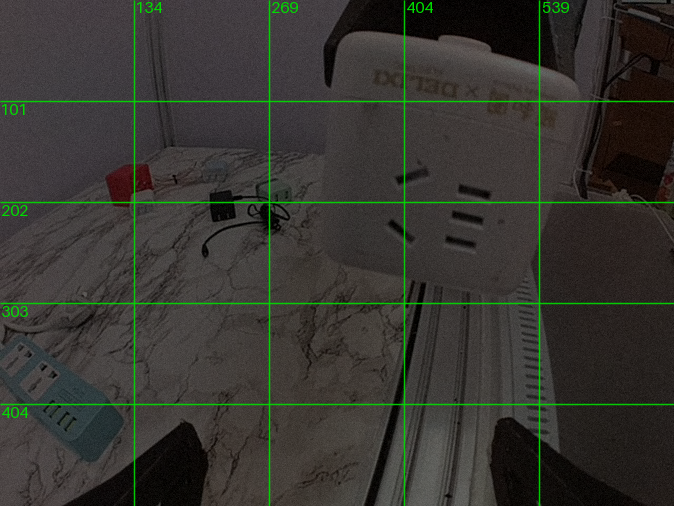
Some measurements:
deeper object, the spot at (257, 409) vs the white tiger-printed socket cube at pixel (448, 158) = spot at (257, 409)
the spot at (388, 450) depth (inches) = 8.6
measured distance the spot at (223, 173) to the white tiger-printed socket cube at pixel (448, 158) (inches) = 23.9
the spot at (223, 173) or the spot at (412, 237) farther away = spot at (223, 173)
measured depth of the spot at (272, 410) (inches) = 9.7
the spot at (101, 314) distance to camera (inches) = 12.6
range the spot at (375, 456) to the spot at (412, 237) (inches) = 7.6
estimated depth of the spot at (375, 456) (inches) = 8.5
